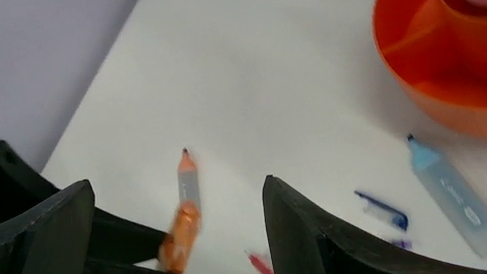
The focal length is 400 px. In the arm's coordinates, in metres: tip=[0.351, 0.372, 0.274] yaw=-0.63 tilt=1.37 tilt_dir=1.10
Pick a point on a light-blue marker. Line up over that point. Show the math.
Light-blue marker: at (461, 204)
Spot straight below the gripper: (376, 259)
Offset right in the image ≈ 0.069 m
Offset up in the image ≈ 0.029 m
Image right, in the arm's axes = (cos(yaw), sin(yaw)) = (cos(-0.63), sin(-0.63)) = (0.808, -0.589)
Image up, in the arm's axes = (-sin(yaw), cos(yaw)) = (0.589, 0.808)
Move = offset right × image right + offset up × image up = 0.069 × (0.808, -0.589) + 0.029 × (0.589, 0.808) = (0.073, -0.017) m
Target = tip + move = (0.351, 0.372) + (0.073, -0.017) = (0.424, 0.355) m
Distance to move = √(0.073² + (-0.017)²) = 0.075 m
Already lined up (within 0.02 m)? 0.075 ≥ 0.02, so no
